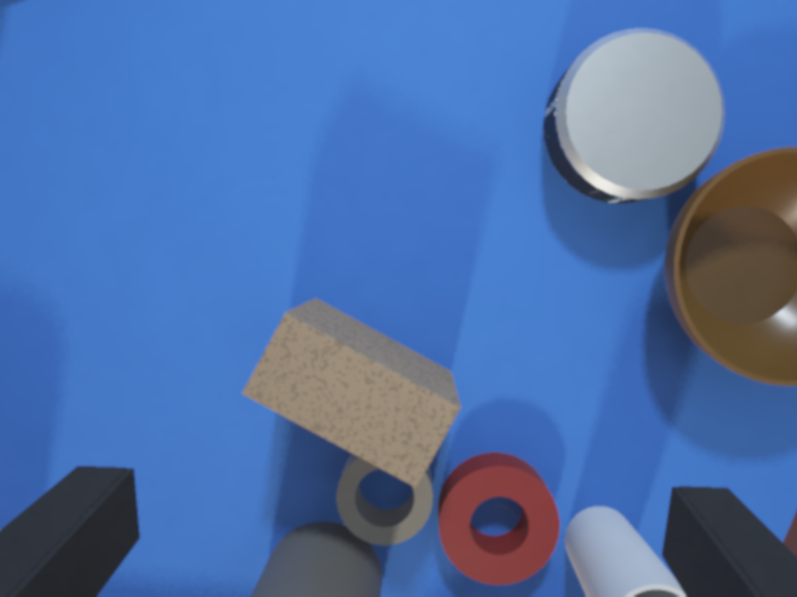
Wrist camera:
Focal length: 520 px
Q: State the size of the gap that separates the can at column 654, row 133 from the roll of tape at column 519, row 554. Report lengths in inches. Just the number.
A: 6.0
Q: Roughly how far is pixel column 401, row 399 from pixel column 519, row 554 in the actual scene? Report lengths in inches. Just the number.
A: 5.0
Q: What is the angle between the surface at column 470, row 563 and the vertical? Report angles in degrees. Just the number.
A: 90
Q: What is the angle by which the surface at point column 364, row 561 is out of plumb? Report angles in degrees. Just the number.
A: 0
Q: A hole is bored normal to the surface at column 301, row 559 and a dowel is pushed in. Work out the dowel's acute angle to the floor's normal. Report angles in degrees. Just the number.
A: 90
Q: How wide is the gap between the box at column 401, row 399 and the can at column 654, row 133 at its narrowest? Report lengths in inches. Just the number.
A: 4.8
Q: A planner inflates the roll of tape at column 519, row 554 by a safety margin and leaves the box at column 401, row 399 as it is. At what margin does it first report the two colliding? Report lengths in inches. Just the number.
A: 1.2
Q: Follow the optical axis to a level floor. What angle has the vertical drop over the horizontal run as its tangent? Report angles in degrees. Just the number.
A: 84
